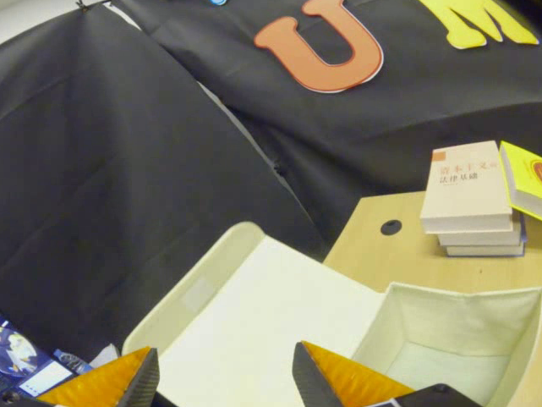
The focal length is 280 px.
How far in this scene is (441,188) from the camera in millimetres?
461

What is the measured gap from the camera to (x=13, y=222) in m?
0.547

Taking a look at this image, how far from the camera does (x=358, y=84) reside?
2.132 feet

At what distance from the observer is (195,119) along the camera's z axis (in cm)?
82.3

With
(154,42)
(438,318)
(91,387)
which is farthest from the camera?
(154,42)

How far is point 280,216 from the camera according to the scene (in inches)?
36.34

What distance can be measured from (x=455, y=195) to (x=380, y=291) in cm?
25.5

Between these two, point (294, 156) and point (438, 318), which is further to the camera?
point (294, 156)

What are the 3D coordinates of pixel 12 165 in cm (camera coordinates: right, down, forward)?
(-74.3, -17.5, 54.9)

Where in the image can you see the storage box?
[458, 334]

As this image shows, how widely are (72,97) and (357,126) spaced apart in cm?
85.8

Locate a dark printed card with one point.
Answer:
(10, 360)

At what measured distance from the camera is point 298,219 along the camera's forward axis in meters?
0.952

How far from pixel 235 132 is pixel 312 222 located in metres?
0.437

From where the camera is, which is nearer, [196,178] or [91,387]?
[91,387]

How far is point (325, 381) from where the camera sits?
0.298 feet

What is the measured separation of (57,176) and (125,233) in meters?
0.294

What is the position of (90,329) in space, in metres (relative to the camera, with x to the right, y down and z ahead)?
(-0.547, 0.433, 0.634)

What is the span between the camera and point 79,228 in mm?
657
